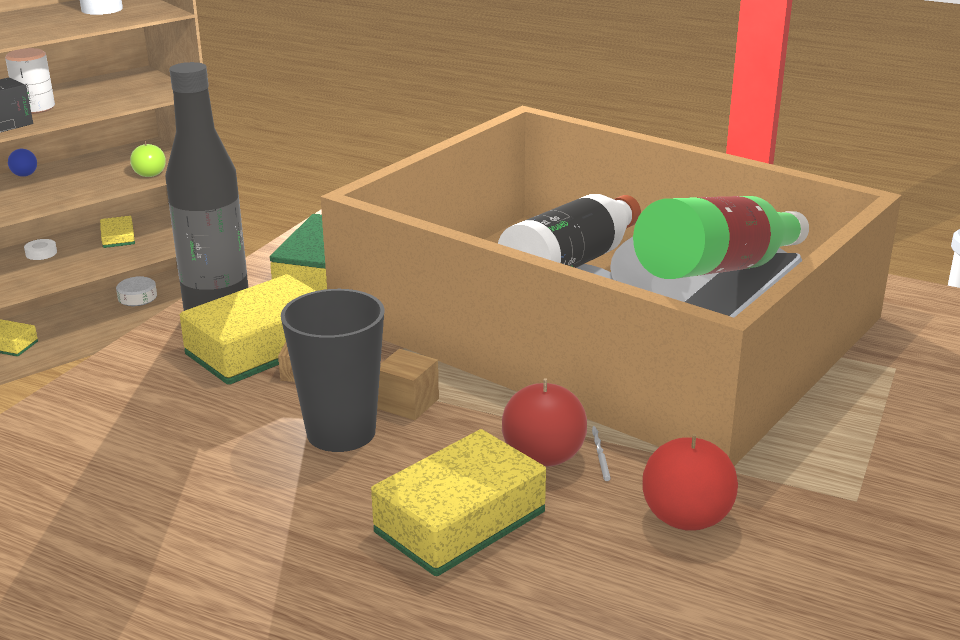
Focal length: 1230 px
farther from camera (the surface at column 434, row 28 vs the cup @ column 336, row 364) ... The surface at column 434, row 28
sensor-to-sponge @ column 240, row 329 distance ... 39.9 in
the surface at column 301, row 368 distance from lens ... 35.2 in
depth of the bottle @ column 575, row 229 ... 41.0 in
